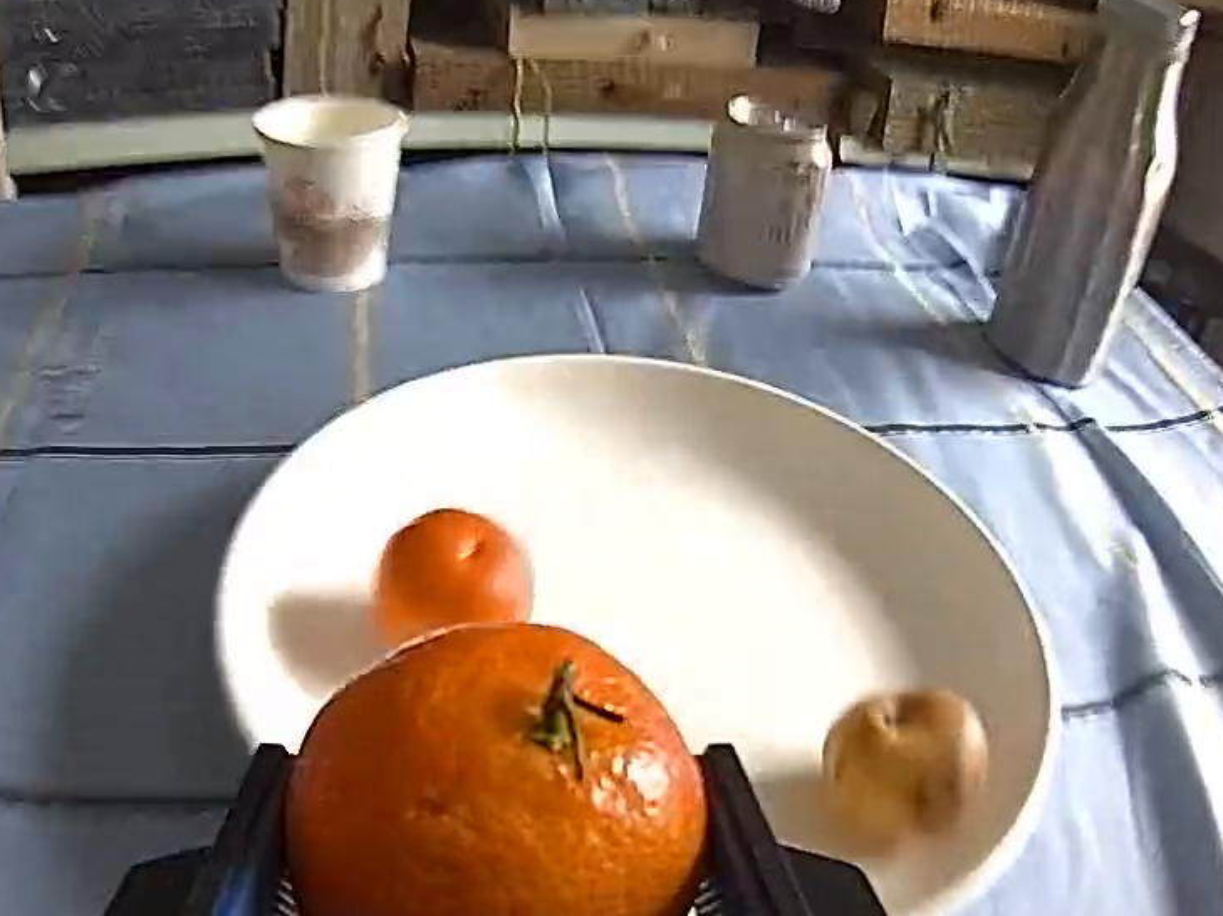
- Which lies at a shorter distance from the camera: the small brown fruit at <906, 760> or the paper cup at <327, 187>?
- the small brown fruit
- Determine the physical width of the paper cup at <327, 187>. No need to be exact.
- ~6 centimeters
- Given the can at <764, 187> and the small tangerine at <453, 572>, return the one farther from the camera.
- the can
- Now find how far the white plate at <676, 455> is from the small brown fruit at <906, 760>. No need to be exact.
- ~17 centimeters
